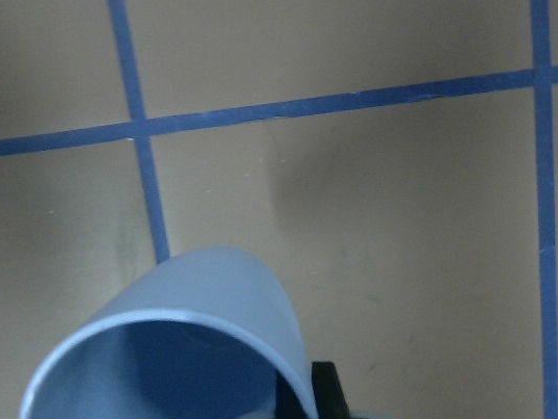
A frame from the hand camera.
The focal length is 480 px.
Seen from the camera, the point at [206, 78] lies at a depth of 28 centimetres.
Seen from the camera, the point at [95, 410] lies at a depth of 15 centimetres.
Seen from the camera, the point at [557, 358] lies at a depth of 30 centimetres.
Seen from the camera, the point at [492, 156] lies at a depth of 28 centimetres.
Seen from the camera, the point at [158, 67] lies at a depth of 28 centimetres.
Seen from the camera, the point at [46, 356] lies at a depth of 32 centimetres.
